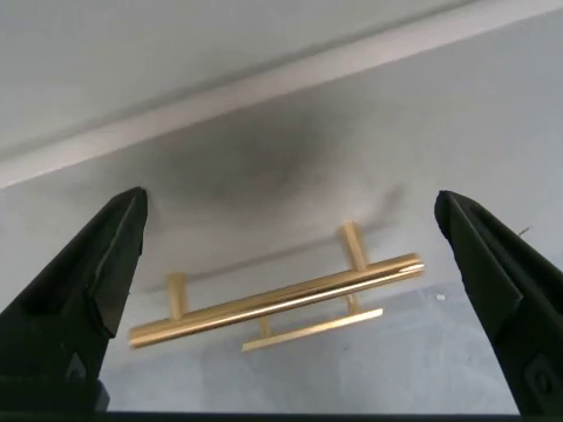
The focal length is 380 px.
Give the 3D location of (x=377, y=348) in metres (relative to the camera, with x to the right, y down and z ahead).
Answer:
(0.148, 0.215, 0.597)

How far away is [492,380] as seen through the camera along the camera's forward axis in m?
0.550

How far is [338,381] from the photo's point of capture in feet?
1.969

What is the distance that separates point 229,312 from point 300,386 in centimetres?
46.7

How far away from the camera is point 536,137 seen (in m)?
0.187

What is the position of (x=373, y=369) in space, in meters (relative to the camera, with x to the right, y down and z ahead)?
(0.141, 0.244, 0.589)

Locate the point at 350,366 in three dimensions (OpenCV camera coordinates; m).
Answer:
(0.107, 0.244, 0.601)

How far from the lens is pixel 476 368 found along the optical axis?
0.560 m

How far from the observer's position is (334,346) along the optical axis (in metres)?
0.618

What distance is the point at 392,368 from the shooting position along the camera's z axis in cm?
58.4

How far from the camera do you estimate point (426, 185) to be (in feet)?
0.663

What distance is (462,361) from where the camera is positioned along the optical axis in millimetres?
567

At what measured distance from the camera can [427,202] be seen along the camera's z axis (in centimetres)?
21.8
